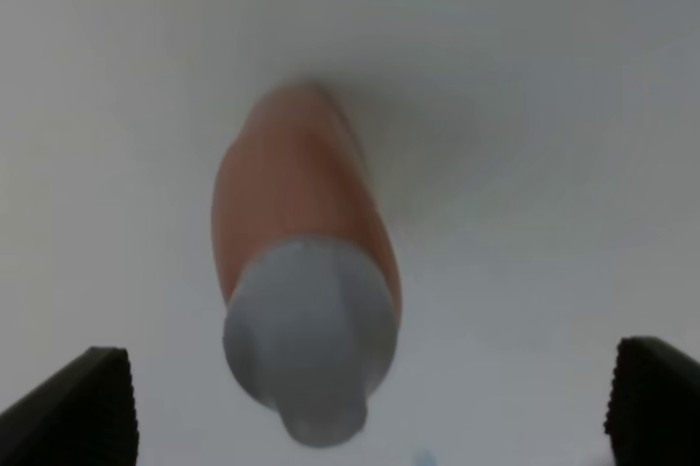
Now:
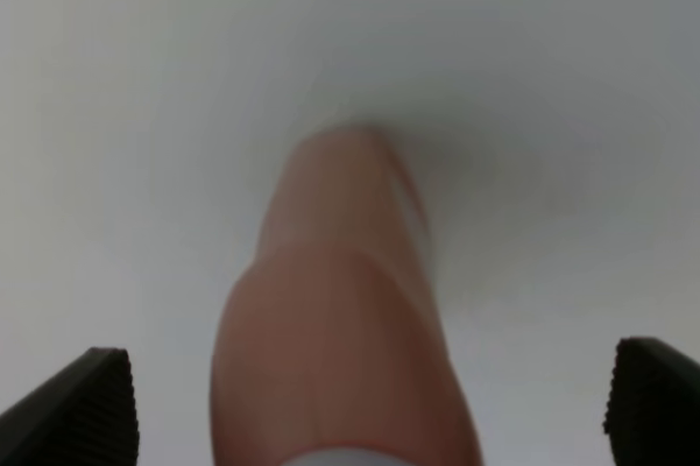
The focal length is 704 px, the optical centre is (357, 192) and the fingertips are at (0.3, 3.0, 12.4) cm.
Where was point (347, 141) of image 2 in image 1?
[296, 93]
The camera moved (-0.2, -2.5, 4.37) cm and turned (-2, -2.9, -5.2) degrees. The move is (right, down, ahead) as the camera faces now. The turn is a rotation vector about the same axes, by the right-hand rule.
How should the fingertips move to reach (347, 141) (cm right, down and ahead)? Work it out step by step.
In image 1: (296, 93)
Lens distortion: small
Corrected for the turn = (296, 93) rotated by (2, 2.9, 5.2) degrees = (342, 65)
Disparity in y = 65 - 141 = -76 px
Pixels from centre = 65 - 192 = -127 px
Depth = (focal length × move down - pixels from centre × move ahead) / disparity = (704 × (-2.5) - (-127) × 4.37) / (-76) = (-1760 - (-554.99)) / (-76) = -1205.01 / (-76) = 15.9 cm
Right of the camera = (x - centre x) × depth / focal length = (347 - 357) × 15.9 / 704 = -0.2 cm
Down from the camera = (y - centre y) × depth / focal length = (141 - 192) × 15.9 / 704 = -1.2 cm
Offset = (right, down, depth) - fingertips = (-0.2, -1.2, 15.9) - (0.3, 3.0, 12.4) = (-0.5, -4.2, 3.5) cm
If I closed now, would that point be between the fingertips? no
